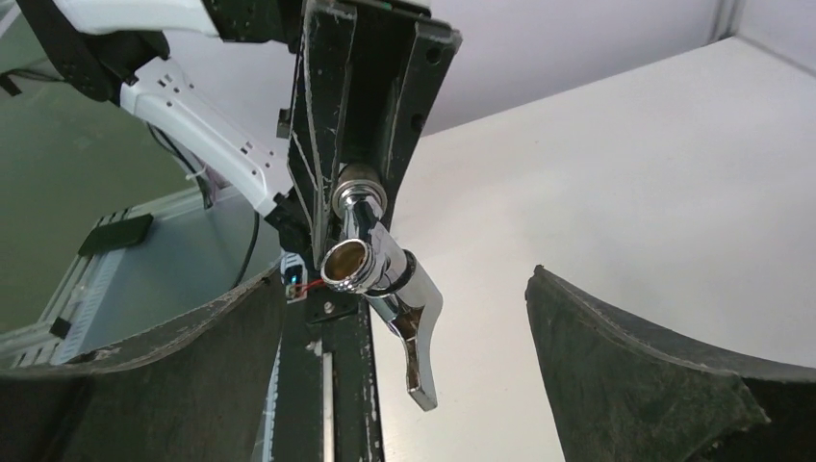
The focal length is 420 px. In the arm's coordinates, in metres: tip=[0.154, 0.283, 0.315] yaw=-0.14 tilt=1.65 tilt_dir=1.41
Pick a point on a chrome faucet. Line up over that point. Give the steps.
Chrome faucet: at (369, 269)
Where the gripper would land: (427, 319)
Gap right in the picture: about -0.008 m
Gap up in the picture: about -0.006 m, ignoring height (the point only appears above the landing spot because of the viewpoint)
Picture right, in the arm's axes = (cos(yaw), sin(yaw)) = (cos(-0.14), sin(-0.14)) = (0.990, -0.140)
Picture up, in the arm's axes = (-sin(yaw), cos(yaw)) = (0.140, 0.990)
Move = gap right * picture right + gap up * picture up = -0.008 * (0.990, -0.140) + (-0.006) * (0.140, 0.990) = (-0.009, -0.005) m
New position = tip + move = (0.154, 0.283) + (-0.009, -0.005) = (0.145, 0.278) m
Distance to move = sqrt((-0.009)^2 + (-0.005)^2) = 0.010 m
Lined up to begin with (within 0.02 m)? 0.010 < 0.02, so yes
